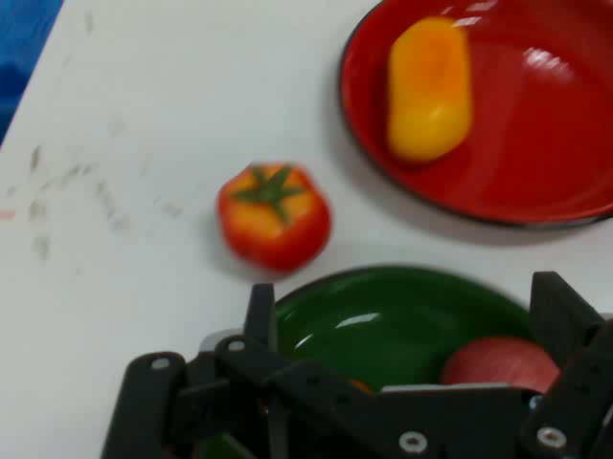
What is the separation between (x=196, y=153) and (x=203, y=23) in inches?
5.77

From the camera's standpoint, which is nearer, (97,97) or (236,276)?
(236,276)

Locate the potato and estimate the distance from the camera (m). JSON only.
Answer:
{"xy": [497, 360], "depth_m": 0.288}

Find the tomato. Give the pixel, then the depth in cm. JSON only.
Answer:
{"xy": [274, 215], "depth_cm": 34.0}

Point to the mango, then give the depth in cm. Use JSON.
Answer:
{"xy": [429, 86], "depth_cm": 39.9}

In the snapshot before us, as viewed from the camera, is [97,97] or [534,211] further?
[97,97]

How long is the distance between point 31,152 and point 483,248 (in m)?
0.34

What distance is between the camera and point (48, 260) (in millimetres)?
399

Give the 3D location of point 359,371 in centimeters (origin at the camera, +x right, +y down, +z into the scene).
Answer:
(3.1, 8.5, 34.3)

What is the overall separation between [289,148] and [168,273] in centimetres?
13.2

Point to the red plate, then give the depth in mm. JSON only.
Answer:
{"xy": [536, 163], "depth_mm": 424}

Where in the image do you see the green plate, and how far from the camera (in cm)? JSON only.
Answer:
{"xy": [402, 316], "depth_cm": 35.1}

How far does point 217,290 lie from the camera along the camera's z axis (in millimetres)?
381

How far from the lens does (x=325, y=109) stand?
18.02 inches

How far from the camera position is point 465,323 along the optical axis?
344 mm

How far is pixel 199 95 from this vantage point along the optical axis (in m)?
0.47

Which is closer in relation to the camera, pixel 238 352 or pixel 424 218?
pixel 238 352

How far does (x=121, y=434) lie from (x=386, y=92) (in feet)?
1.28

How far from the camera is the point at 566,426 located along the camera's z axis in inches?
3.77

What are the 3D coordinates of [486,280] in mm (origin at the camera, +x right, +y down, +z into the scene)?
(118, 34, 383)

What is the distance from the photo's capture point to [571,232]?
401mm

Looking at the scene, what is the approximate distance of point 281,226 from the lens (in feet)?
1.10
